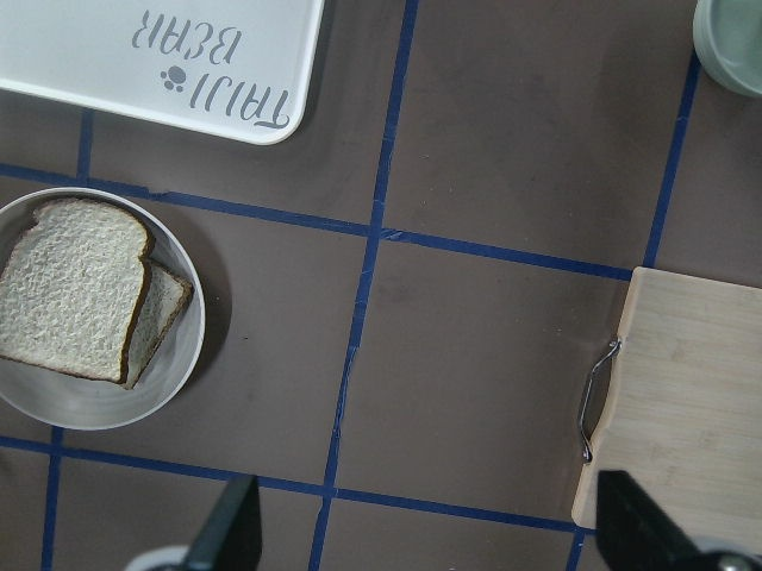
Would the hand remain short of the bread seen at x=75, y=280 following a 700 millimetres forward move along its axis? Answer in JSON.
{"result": false}
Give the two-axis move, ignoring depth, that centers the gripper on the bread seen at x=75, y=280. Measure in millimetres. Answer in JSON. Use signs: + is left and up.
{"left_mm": 256, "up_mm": 31}
